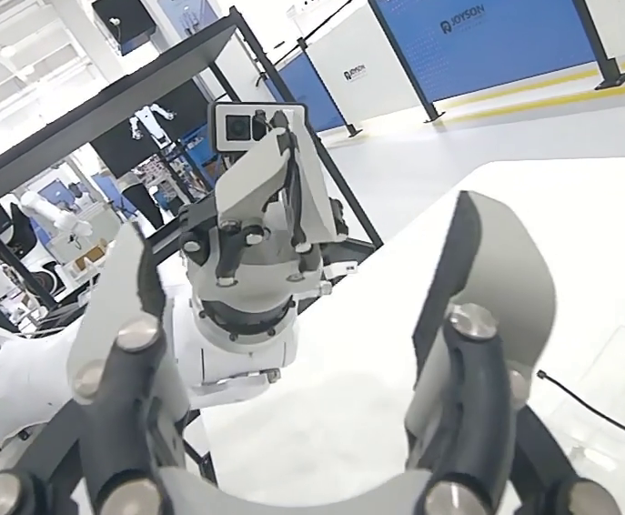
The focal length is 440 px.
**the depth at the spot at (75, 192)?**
242.6 centimetres

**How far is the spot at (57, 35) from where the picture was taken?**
424.6 centimetres

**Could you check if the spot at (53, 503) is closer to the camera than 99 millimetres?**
yes

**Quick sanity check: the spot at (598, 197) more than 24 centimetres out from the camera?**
yes

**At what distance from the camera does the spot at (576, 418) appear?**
32.5 centimetres

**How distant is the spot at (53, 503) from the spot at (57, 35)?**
546.4 centimetres

